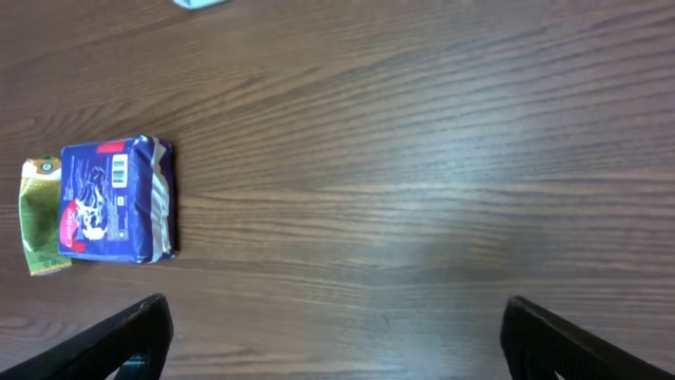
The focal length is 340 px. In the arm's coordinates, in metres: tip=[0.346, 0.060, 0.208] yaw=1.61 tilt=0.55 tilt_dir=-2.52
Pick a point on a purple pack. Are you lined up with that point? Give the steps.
Purple pack: at (118, 194)
Where the gripper would land: (414, 233)
Offset right in the picture ~ -0.293 m
Offset up in the picture ~ 0.033 m
Picture right, in the arm's axes = (cos(yaw), sin(yaw)) = (cos(1.61), sin(1.61)) = (-0.039, 0.999)
Picture up, in the arm's axes = (-sin(yaw), cos(yaw)) = (-0.999, -0.039)
Move = offset right * picture right + offset up * picture up = -0.293 * (-0.039, 0.999) + 0.033 * (-0.999, -0.039) = (-0.022, -0.294) m
New position = tip + move = (0.346, 0.060) + (-0.022, -0.294) = (0.324, -0.234) m
Length of the move = sqrt((-0.022)**2 + (-0.294)**2) = 0.295 m
Lined up (within 0.02 m)? 0.295 >= 0.02, so no
